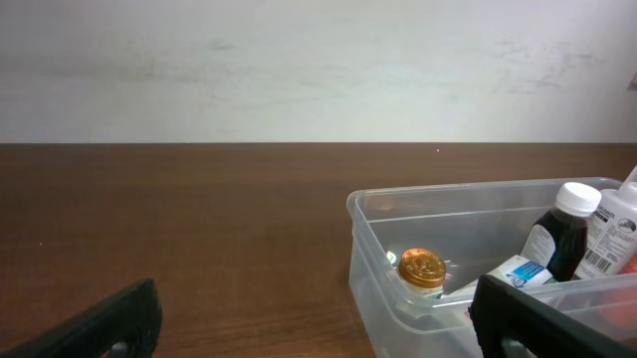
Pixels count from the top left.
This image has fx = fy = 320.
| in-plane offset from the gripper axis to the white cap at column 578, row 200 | Right by 24 centimeters; down by 7 centimeters. |
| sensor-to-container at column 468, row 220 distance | 34 centimeters. |
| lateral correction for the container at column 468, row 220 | Right. |
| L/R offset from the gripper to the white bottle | Right by 29 centimeters. |
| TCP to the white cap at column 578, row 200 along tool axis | 18 centimeters. |
